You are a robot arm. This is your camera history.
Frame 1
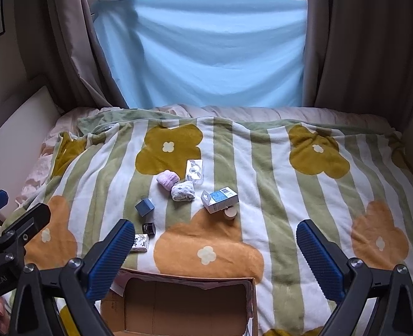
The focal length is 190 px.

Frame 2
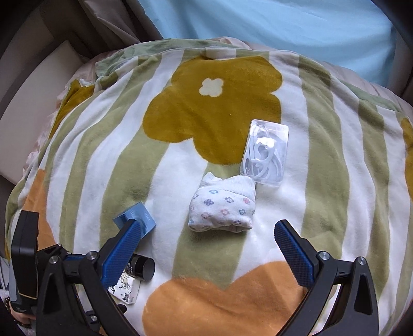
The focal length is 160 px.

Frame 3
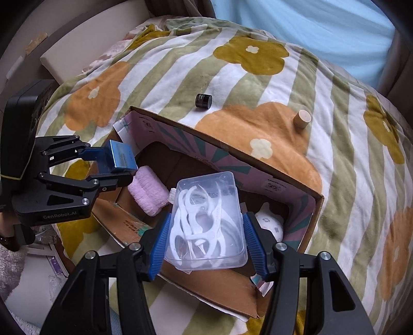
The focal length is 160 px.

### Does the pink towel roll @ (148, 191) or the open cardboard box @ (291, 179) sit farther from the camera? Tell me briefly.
The more distant is the pink towel roll.

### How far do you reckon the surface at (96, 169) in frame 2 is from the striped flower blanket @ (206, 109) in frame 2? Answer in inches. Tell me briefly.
It's about 8.2 inches.

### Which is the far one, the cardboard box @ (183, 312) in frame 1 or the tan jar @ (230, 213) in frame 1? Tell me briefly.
The tan jar, it's more distant.

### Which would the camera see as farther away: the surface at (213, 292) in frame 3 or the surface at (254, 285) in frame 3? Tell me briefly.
My answer is the surface at (254, 285) in frame 3.

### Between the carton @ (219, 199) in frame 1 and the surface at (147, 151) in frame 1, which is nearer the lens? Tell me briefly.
The carton @ (219, 199) in frame 1 is closest.

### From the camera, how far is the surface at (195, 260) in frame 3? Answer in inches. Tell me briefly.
About 3.8 inches.

